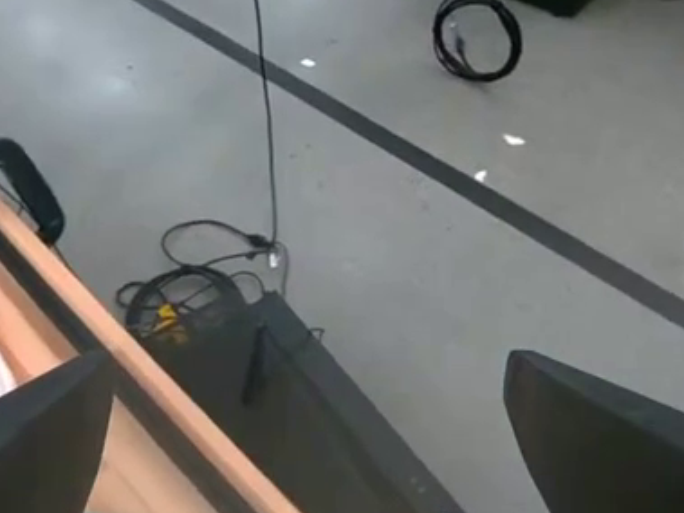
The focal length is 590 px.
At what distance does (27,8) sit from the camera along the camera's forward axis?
7.330ft

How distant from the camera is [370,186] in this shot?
1673mm

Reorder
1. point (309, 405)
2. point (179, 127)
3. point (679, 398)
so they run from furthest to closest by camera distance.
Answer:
1. point (179, 127)
2. point (679, 398)
3. point (309, 405)

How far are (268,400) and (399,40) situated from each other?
157.2 cm

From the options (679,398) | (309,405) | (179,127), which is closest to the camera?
(309,405)

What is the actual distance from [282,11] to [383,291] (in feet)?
4.117

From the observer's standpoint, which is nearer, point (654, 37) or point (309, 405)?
point (309, 405)

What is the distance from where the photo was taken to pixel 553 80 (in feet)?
6.211

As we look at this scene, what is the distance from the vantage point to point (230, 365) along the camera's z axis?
841 millimetres

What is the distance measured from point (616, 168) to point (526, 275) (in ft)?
1.456

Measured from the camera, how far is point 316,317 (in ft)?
4.712

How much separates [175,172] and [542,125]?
1.085 meters

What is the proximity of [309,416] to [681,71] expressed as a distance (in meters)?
1.698

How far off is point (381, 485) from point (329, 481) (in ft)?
0.219

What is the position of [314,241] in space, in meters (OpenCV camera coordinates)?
(-0.077, -0.041, 1.569)

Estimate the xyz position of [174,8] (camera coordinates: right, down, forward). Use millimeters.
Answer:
(-652, -964, 2199)

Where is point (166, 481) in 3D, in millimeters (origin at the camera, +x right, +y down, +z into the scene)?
(-130, 167, 415)

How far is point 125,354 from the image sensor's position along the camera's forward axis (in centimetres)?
46.4

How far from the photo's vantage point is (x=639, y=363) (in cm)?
136.6

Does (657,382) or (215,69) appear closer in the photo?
(657,382)

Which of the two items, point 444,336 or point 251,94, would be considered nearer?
point 444,336

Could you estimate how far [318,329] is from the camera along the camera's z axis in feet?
4.644

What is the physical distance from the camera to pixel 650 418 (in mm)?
82
